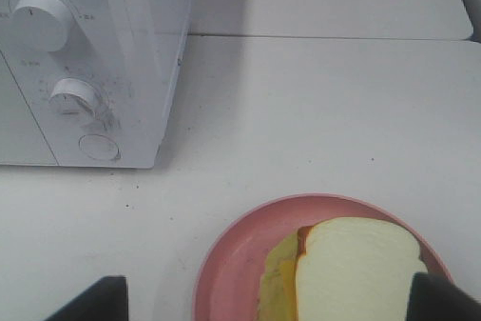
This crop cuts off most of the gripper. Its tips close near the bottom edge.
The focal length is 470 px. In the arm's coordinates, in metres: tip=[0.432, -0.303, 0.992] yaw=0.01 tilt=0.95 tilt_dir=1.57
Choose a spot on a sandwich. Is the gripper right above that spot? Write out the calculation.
Sandwich: pixel (354, 304)
Going straight down, the gripper lands: below the picture
Offset right in the picture ≈ 0.072 m
Offset up in the picture ≈ 0.078 m
Picture right, in the arm's axes = (cos(yaw), sin(yaw)) = (cos(0.01), sin(0.01)) = (1.000, 0.010)
Picture up, in the arm's axes = (-sin(yaw), cos(yaw)) = (-0.010, 1.000)
Move = offset right · picture right + offset up · picture up = 0.072 · (1.000, 0.010) + 0.078 · (-0.010, 1.000) = (0.071, 0.079) m
New position = tip + move = (0.432, -0.303) + (0.071, 0.079) = (0.503, -0.224) m
Distance to move = √(0.071² + 0.079²) = 0.106 m
Lined up (within 0.02 m)? 0.106 ≥ 0.02, so no
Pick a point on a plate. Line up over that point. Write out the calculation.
Plate: pixel (222, 290)
Going straight down, the gripper lands: below the picture
Offset right in the picture ≈ -0.027 m
Offset up in the picture ≈ 0.106 m
Picture right, in the arm's axes = (cos(yaw), sin(yaw)) = (cos(0.01), sin(0.01)) = (1.000, 0.010)
Picture up, in the arm's axes = (-sin(yaw), cos(yaw)) = (-0.010, 1.000)
Move = offset right · picture right + offset up · picture up = -0.027 · (1.000, 0.010) + 0.106 · (-0.010, 1.000) = (-0.028, 0.106) m
New position = tip + move = (0.432, -0.303) + (-0.028, 0.106) = (0.404, -0.197) m
Distance to move = √((-0.028)² + 0.106²) = 0.110 m
Lined up before moving (within 0.02 m)? 0.110 ≥ 0.02, so no
